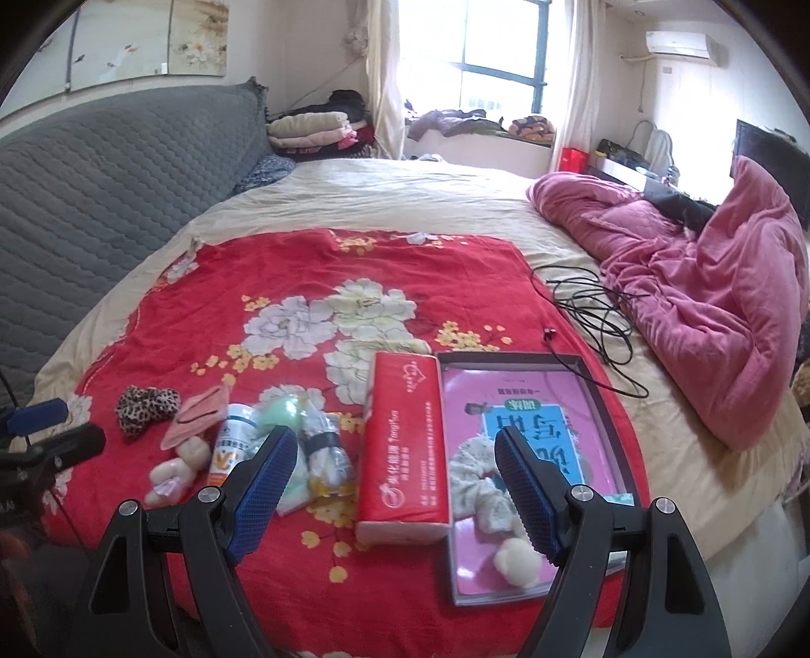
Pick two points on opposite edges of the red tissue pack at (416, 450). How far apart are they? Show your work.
Actual span ≈ 7.0 cm
Edge pixels: (363, 447), (446, 453)
Span in pixels = sqrt((446 - 363)^2 + (453 - 447)^2) = 83 px
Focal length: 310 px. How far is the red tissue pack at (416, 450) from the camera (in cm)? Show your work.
Distance from the camera = focal length * actual span / span in pixels = 310 * 7.0 / 83 = 26.1 cm
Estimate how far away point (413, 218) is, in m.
0.85
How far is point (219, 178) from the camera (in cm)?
106.6
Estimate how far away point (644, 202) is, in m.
0.75
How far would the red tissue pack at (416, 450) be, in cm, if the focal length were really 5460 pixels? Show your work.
Distance from the camera = focal length * actual span / span in pixels = 5460 * 7.0 / 83 = 460.5 cm
